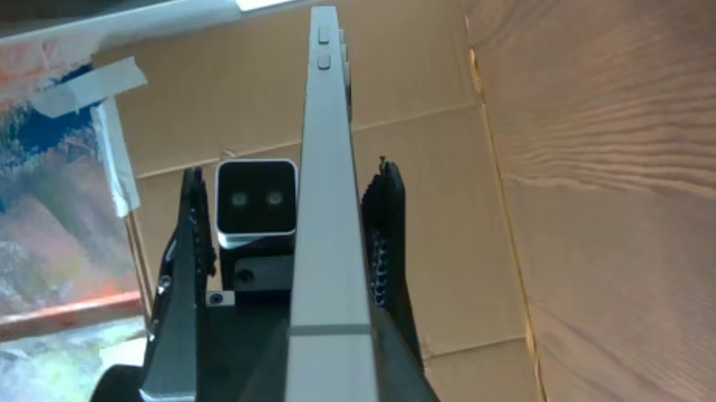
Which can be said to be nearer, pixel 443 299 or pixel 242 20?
pixel 242 20

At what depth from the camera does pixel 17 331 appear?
0.787 meters

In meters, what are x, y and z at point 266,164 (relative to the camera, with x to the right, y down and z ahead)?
(-0.048, -0.019, 0.261)

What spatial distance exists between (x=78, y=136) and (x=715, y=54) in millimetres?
801

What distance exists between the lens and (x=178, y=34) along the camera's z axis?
2.489 feet

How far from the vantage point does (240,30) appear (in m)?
0.764

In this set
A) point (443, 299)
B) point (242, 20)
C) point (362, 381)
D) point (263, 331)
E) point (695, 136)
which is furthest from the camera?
point (443, 299)

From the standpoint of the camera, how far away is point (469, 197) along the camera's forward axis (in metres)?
0.820

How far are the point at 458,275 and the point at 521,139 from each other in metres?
0.254

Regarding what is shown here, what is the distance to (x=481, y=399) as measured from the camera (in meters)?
0.846

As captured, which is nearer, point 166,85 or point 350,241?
point 350,241

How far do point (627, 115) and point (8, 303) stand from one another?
2.964 feet

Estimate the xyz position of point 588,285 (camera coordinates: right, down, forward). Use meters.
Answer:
(0.259, 0.095, 0.597)

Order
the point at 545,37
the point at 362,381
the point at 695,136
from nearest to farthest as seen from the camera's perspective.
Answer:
1. the point at 362,381
2. the point at 695,136
3. the point at 545,37

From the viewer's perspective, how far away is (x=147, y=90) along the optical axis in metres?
0.763

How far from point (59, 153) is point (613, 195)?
772mm

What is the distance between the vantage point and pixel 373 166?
80.6 cm

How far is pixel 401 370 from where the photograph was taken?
0.077 metres

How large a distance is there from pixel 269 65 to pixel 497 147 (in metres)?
0.376

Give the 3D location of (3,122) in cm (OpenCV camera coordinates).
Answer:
(-57.1, -12.5, 75.3)

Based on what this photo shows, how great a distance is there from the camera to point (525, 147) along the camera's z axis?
682mm

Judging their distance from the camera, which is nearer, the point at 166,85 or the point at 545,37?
the point at 545,37

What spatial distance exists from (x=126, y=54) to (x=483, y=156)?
1.941 feet
